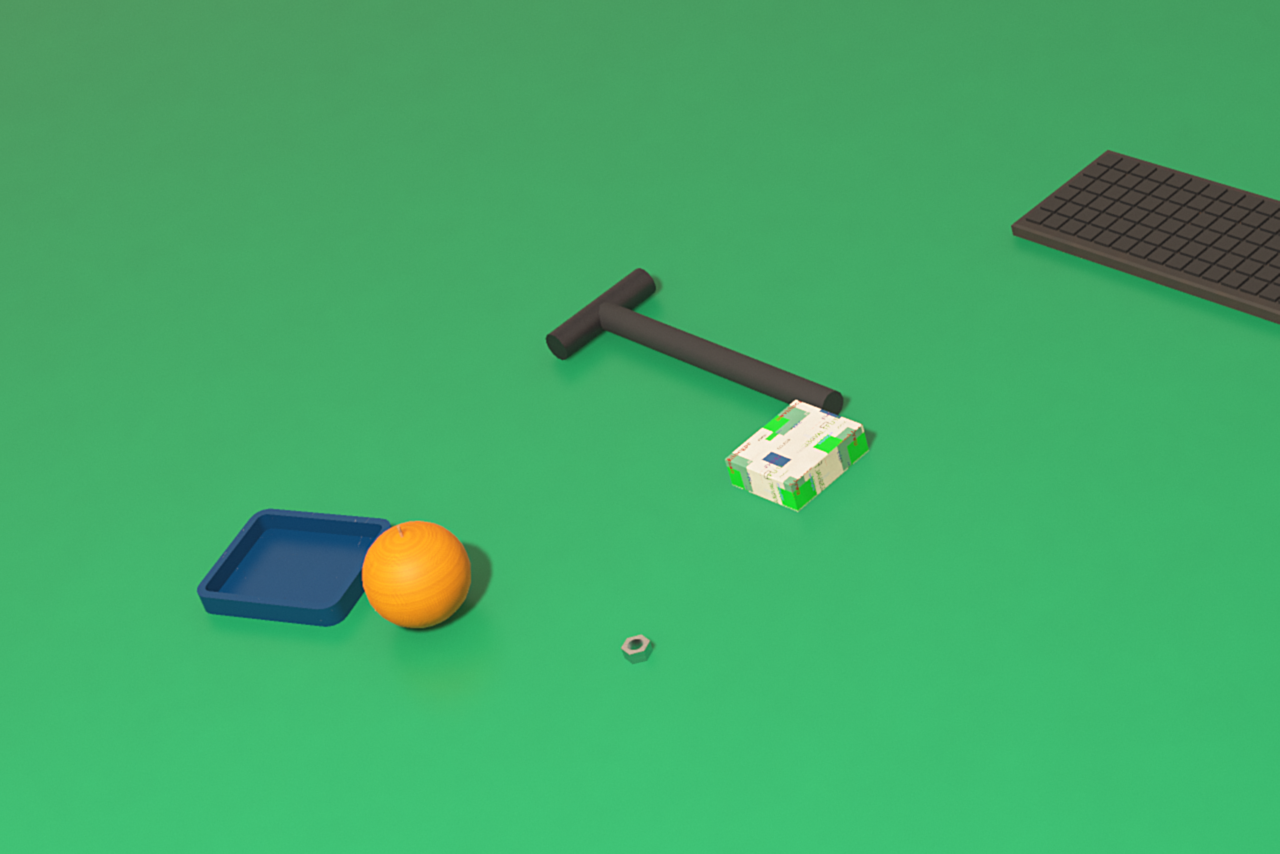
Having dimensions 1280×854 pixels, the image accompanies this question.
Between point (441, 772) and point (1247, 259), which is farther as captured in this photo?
point (1247, 259)

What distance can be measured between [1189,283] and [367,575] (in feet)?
2.311

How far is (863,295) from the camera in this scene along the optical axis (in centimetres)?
240.2

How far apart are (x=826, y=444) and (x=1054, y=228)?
33.0 centimetres

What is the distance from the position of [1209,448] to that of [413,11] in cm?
125.0

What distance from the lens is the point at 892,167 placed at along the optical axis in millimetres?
2556

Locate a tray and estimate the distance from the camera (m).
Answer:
(292,568), 2.287 m

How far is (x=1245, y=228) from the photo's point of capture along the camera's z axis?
2.310 metres

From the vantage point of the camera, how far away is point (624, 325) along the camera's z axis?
241.9 centimetres

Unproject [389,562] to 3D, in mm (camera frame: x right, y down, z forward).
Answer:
(-191, 103, 2143)

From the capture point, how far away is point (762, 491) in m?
2.205

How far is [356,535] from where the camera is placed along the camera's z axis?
2300mm

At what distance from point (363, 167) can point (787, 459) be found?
779 millimetres

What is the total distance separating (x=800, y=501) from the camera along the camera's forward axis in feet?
7.161

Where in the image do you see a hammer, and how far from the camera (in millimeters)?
(681, 345), 2369 millimeters

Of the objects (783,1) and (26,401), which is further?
(783,1)

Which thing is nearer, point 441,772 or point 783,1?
point 441,772

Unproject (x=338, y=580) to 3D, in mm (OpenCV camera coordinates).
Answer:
(-243, 124, 2258)

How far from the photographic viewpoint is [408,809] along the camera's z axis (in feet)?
6.631
